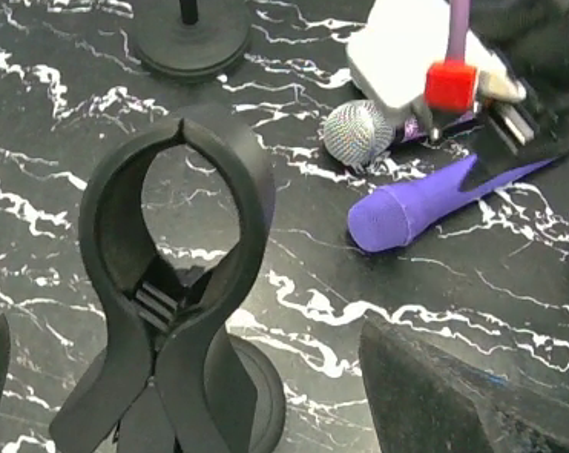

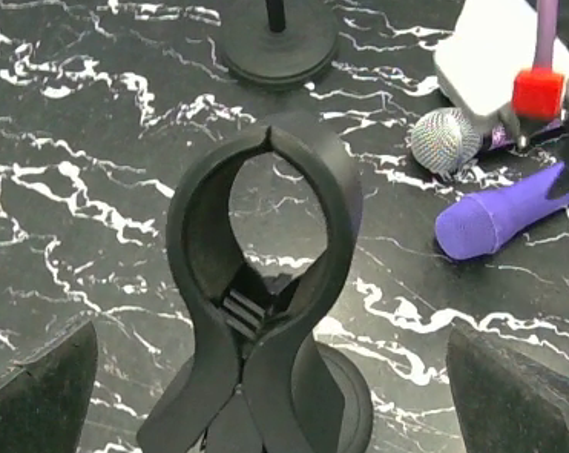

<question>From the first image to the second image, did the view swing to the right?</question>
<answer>no</answer>
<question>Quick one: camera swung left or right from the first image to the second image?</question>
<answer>left</answer>
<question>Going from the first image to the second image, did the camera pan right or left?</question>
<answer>left</answer>
